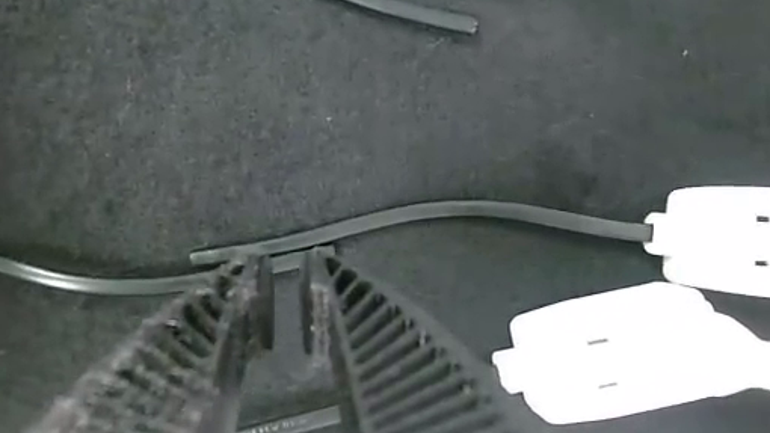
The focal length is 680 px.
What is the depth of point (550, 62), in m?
0.20
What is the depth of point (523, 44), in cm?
20.0
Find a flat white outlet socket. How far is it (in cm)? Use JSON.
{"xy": [742, 245], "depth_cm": 18.0}
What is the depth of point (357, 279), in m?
0.12
